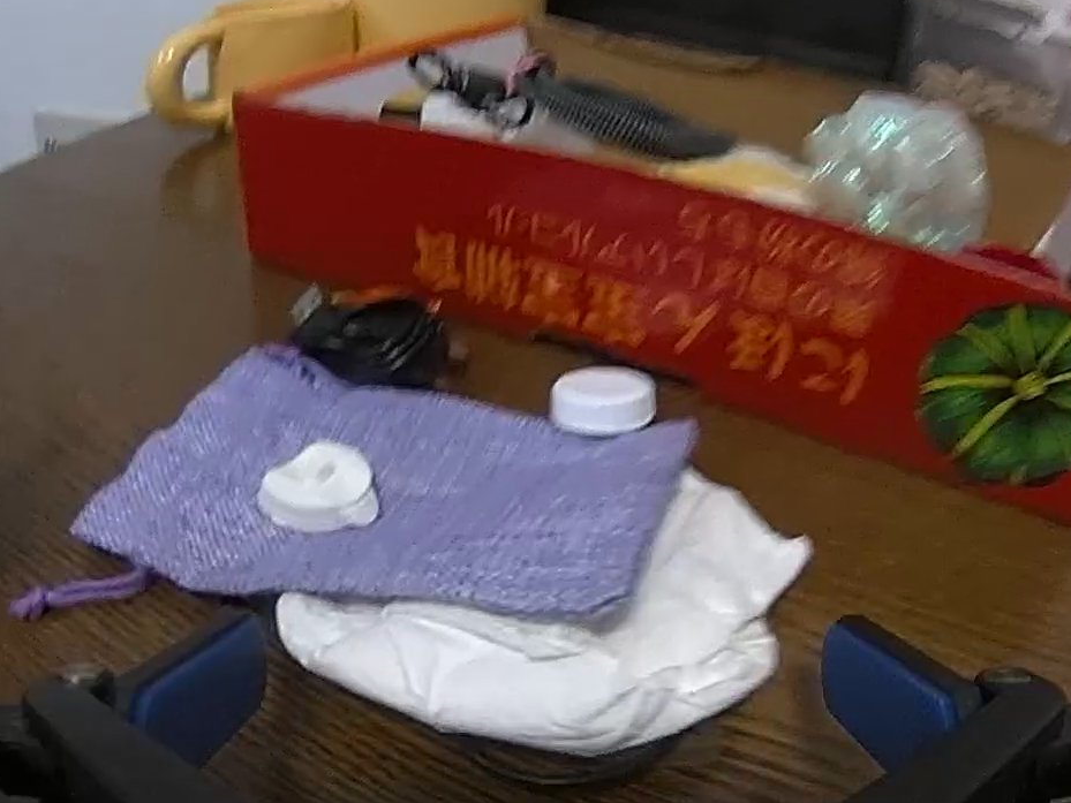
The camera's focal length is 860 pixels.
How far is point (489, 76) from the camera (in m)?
0.323
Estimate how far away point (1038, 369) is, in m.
0.207
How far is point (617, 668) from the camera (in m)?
0.150
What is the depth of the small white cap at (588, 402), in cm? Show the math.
Real size: about 3.0 cm
Edge pixels: (551, 402), (656, 402)
Size in the image = 656 - 551 = 105 px
Depth = focal length * real size / size in the image = 860 * 3.0 / 105 = 24.6 cm
